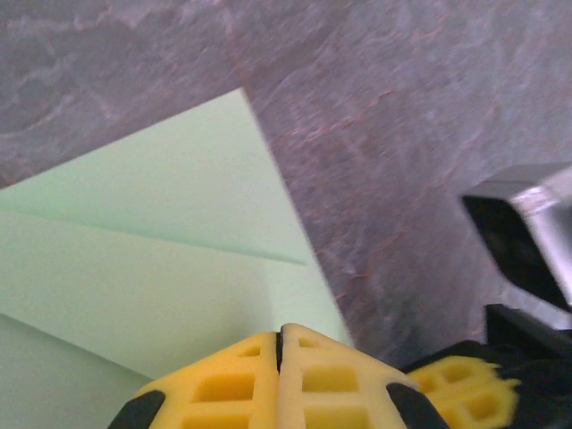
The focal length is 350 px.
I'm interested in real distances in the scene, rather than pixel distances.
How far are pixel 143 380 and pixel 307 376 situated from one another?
4.6 centimetres

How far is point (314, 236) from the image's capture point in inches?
4.97

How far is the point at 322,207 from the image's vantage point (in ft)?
0.424

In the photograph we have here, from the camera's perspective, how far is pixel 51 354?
0.078 m

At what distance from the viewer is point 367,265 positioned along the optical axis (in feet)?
0.471

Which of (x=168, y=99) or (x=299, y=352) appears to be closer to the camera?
(x=299, y=352)

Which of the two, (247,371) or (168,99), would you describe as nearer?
(247,371)

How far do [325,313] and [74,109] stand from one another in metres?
0.100

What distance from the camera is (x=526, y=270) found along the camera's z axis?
11.7cm

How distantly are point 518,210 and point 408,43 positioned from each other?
105 millimetres

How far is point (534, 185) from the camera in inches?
4.05

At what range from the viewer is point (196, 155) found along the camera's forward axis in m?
0.100

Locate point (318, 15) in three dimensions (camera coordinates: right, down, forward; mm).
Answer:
(14, -76, 132)

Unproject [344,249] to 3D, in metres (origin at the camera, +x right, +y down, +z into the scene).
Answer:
(0.024, 0.013, 0.136)

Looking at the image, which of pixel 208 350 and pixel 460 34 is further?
pixel 460 34

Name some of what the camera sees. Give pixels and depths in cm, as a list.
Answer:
- paper plane (162, 251): 9.3 cm

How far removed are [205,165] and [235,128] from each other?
0.016 metres

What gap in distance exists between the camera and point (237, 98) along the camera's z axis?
0.109 meters
